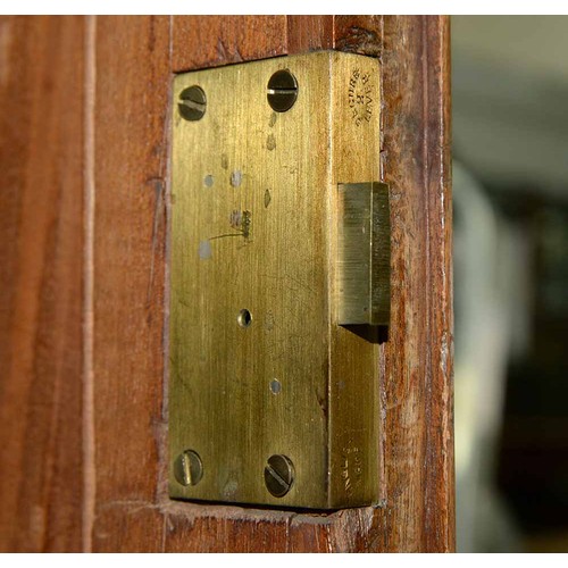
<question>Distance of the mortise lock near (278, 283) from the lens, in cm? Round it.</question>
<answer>29cm</answer>
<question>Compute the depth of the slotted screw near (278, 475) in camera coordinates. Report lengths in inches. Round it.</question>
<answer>11in</answer>
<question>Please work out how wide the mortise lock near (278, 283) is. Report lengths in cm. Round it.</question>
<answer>4cm</answer>
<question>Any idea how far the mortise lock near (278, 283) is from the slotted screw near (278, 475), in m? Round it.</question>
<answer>0.03m</answer>
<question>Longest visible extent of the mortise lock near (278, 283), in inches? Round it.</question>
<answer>3in</answer>
